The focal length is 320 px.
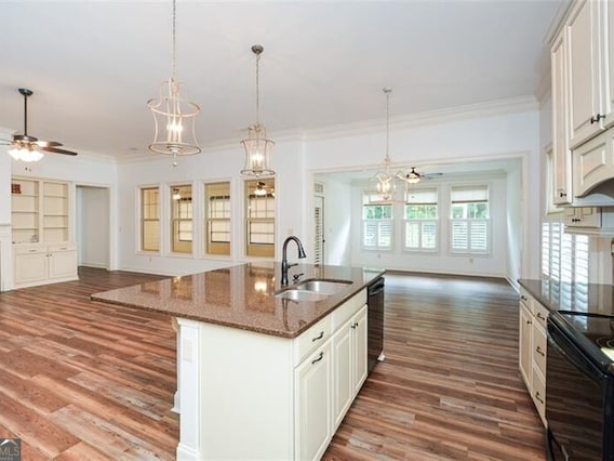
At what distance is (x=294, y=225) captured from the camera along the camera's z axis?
6027 mm

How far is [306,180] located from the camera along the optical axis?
6.02m

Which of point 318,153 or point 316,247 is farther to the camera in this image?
point 316,247

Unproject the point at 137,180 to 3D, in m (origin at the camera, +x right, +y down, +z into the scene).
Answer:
(-4.27, -1.27, 7.89)

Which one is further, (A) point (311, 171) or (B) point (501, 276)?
(B) point (501, 276)

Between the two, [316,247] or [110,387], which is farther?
[316,247]

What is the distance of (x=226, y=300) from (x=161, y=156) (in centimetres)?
685

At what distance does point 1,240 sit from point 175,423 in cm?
602

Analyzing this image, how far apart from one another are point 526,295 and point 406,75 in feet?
8.83

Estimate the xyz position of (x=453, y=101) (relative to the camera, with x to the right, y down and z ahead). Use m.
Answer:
(2.05, -1.81, 4.51)

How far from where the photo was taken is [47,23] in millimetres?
2693

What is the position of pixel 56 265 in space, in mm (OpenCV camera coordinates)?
(-5509, 773, 6849)

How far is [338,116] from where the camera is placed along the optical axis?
5.14 m

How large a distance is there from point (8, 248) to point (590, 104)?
824 cm

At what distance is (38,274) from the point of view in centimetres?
651

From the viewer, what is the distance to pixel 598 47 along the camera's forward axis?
154 centimetres

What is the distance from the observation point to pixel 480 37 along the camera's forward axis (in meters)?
2.98

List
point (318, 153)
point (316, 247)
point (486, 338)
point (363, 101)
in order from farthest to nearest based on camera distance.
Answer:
point (316, 247) → point (318, 153) → point (363, 101) → point (486, 338)

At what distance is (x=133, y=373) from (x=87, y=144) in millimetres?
6028

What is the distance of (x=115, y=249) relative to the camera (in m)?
8.24

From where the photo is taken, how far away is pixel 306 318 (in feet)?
5.26

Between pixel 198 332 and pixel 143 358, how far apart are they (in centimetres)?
188

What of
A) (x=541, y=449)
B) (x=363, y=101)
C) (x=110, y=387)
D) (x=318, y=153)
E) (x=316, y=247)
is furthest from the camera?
(x=316, y=247)
